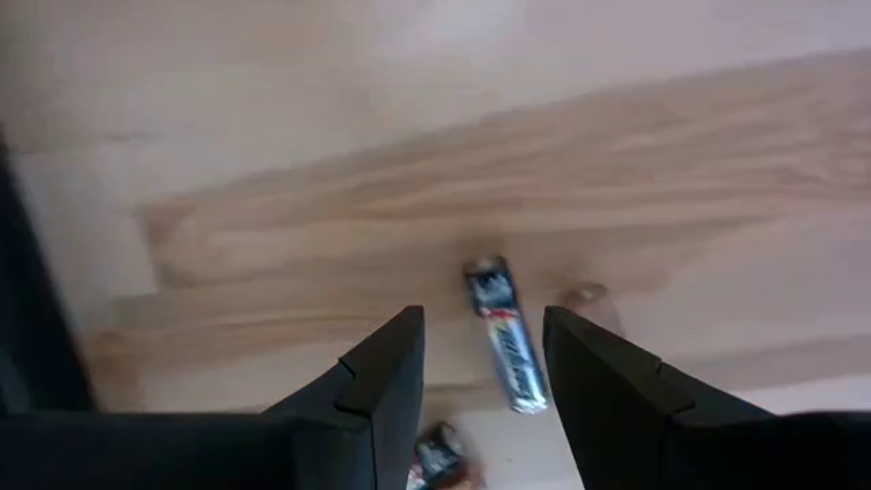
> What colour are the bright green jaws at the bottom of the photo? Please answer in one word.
Black
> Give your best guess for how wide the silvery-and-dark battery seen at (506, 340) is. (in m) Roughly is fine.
0.01 m
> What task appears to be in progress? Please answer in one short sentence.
The gripper appears to be about to pick up a small cylindrical object from a wooden surface.
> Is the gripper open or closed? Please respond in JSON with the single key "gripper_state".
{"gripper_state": "open"}
